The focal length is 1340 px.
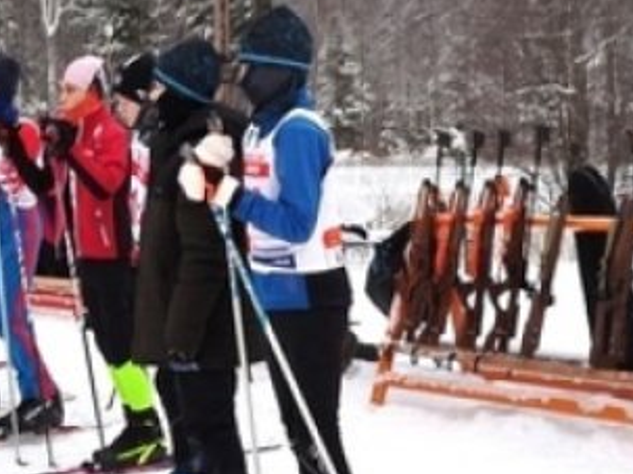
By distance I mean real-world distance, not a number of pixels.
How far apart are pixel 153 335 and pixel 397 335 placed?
102 inches

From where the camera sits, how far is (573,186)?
277 inches

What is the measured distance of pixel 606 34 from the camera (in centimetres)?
2959

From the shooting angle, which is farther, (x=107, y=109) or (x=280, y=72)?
(x=107, y=109)

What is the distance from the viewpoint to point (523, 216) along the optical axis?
6950 mm

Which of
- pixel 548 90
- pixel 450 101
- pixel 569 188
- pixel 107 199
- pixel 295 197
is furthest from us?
pixel 450 101

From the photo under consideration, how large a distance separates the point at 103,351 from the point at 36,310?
14.1 feet

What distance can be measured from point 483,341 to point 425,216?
2.42 feet

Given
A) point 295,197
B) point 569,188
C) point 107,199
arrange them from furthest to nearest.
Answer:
point 569,188 > point 107,199 > point 295,197

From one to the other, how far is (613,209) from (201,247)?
118 inches

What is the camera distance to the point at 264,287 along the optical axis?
4198 mm

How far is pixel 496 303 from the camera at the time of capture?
281 inches

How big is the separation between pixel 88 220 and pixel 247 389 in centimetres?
184

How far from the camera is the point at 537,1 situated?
3031 cm

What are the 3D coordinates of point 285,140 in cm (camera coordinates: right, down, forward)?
(-10, -29, 411)

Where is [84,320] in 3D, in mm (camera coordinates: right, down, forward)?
(-1120, 404, 6388)

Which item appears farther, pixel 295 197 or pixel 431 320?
pixel 431 320

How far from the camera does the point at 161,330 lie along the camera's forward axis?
4916 mm

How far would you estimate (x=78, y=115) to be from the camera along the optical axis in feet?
19.8

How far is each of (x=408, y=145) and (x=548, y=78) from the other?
1345cm

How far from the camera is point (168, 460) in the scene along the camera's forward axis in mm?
6191

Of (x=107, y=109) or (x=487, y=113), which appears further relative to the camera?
(x=487, y=113)

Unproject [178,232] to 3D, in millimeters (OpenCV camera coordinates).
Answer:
(-495, -15, 4786)
